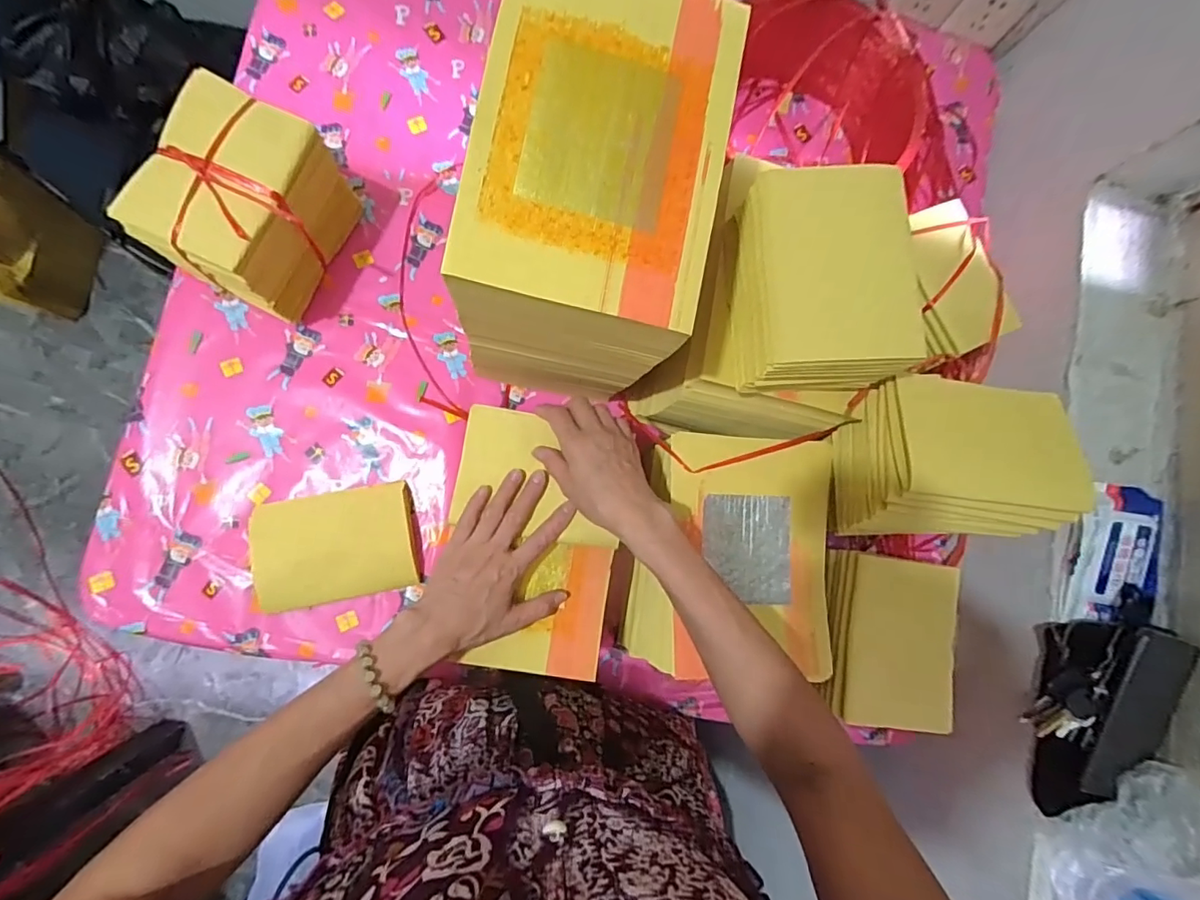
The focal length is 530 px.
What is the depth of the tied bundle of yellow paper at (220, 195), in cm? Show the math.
Opposite edges: (161, 132), (345, 243)
True size ≈ 22.5 cm
Apparent size = √((345 − 161)² + (243 − 132)²) = 215 px
Distance = focal length × true size ÷ apparent size = 530 × 22.5 ÷ 215 = 55.5 cm
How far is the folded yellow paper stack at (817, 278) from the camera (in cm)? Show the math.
Opposite edges: (829, 166), (829, 390)
True size ≈ 19.1 cm
Apparent size = 390 − 166 = 224 px
Distance = focal length × true size ÷ apparent size = 530 × 19.1 ÷ 224 = 45.2 cm
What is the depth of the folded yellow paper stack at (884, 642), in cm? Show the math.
Opposite edges: (893, 557), (893, 730)
True size ≈ 17.4 cm
Apparent size = 730 − 557 = 173 px
Distance = focal length × true size ÷ apparent size = 530 × 17.4 ÷ 173 = 53.3 cm
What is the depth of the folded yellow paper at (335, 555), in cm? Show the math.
Opposite edges: (249, 563), (418, 533)
True size ≈ 19.1 cm
Apparent size = √((418 − 249)² + (563 − 533)²) = 172 px
Distance = focal length × true size ÷ apparent size = 530 × 19.1 ÷ 172 = 58.9 cm
